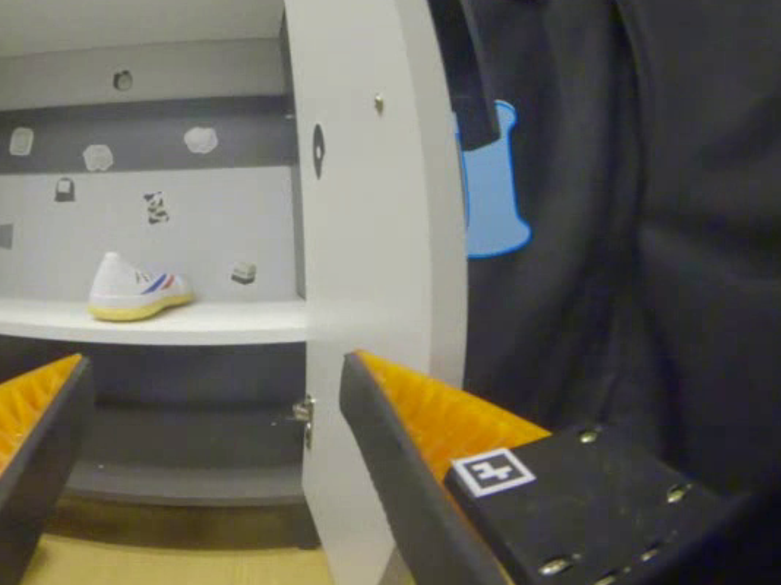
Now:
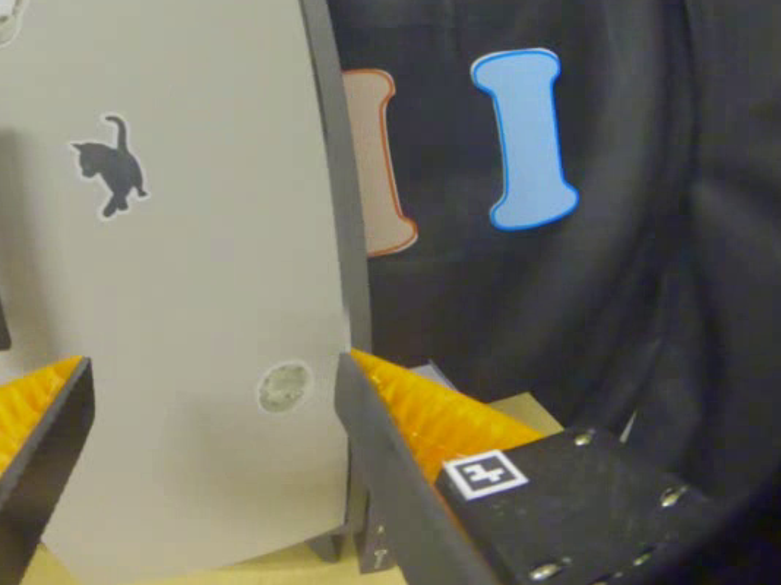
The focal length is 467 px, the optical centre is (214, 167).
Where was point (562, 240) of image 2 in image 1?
[516, 272]
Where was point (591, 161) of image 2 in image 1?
[543, 201]
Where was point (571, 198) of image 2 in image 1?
[524, 232]
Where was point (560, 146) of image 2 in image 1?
[516, 187]
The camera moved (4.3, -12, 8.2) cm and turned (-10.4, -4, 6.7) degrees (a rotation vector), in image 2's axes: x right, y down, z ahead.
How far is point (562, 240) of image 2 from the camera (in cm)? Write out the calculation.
Match in image 1: (516, 272)
Lens distortion: too large to triangulate
Depth by eye ≈ 60.2 cm
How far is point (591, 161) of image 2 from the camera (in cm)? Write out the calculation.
Match in image 1: (543, 201)
Lens distortion: too large to triangulate
Depth by eye ≈ 58.0 cm
